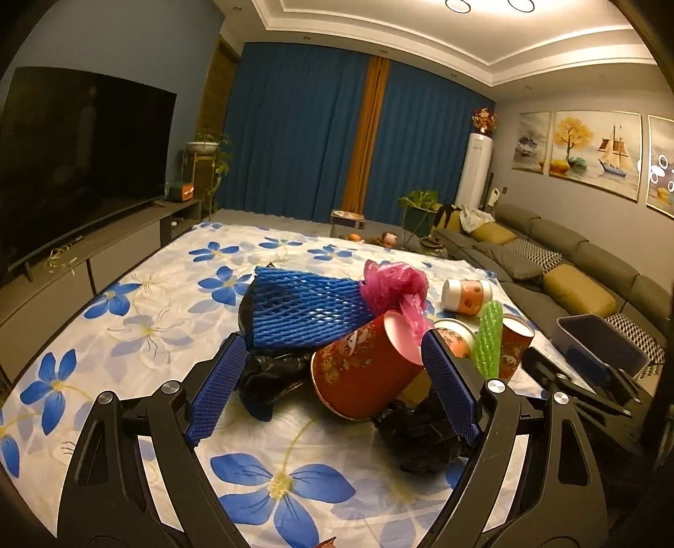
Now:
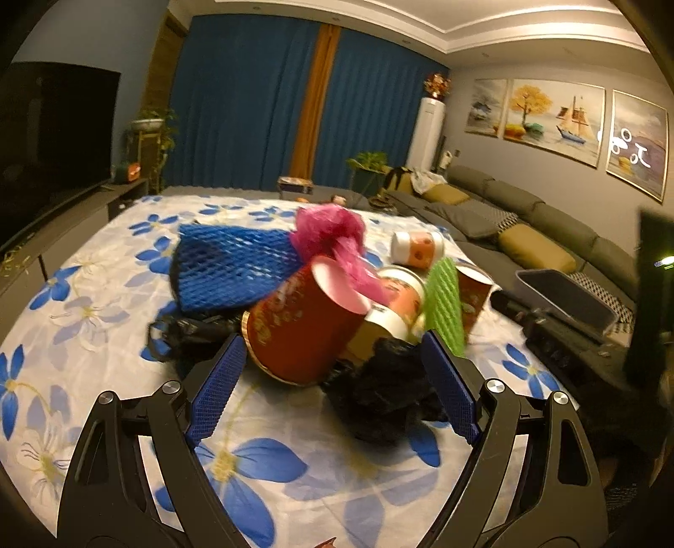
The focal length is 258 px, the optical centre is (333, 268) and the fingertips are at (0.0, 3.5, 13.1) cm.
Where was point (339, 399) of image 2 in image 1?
[392, 433]
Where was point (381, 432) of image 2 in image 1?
[427, 462]
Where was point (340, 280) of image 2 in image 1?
[406, 335]
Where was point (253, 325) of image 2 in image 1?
[321, 365]
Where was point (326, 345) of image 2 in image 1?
[387, 389]
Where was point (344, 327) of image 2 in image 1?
[406, 376]
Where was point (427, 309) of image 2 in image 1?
[473, 357]
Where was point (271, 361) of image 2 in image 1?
[334, 398]
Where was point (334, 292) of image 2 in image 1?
[400, 346]
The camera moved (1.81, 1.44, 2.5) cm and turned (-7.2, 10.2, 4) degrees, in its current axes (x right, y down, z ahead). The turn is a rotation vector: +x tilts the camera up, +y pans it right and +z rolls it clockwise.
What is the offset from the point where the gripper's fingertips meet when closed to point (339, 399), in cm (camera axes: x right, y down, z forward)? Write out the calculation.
Match in image 1: (392, 433)
Lens distortion: too large to triangulate
Depth ≈ 17.5 cm
Right of the camera ≈ 0.4 cm
Down from the camera ≈ 9.8 cm
Offset = (right, down, depth) - fingertips = (0.4, 9.8, 17.5) - (0.0, 3.5, 13.1) = (0.4, 6.3, 4.4) cm
Between the fingers? no
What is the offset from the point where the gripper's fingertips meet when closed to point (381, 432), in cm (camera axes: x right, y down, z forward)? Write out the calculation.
Match in image 1: (427, 462)
Lens distortion: too large to triangulate
Depth ≈ 14.9 cm
Right of the camera ≈ 3.3 cm
Down from the camera ≈ 11.3 cm
Offset = (right, down, depth) - fingertips = (3.3, 11.3, 14.9) - (0.0, 3.5, 13.1) = (3.3, 7.8, 1.8) cm
Between the fingers? no
